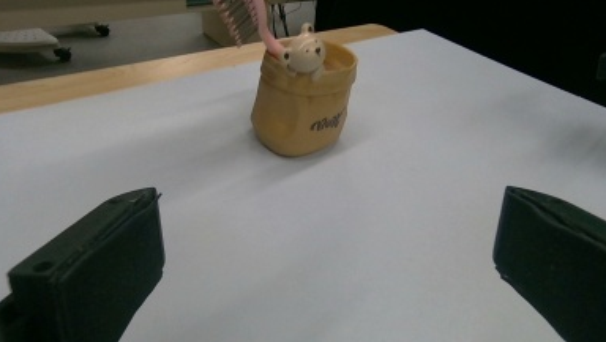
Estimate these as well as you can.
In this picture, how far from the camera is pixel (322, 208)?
The camera is 25.7 centimeters from pixel (322, 208).
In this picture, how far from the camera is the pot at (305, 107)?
The camera is 26.6 centimeters from the pot at (305, 107).
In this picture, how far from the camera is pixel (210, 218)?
The camera is 23.5 centimeters from pixel (210, 218).
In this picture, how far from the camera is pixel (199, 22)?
The camera is 214.9 centimeters from pixel (199, 22).
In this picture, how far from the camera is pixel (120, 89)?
The camera is 37.3 centimeters from pixel (120, 89).
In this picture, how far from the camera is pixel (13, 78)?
The camera is 141.1 centimeters from pixel (13, 78).
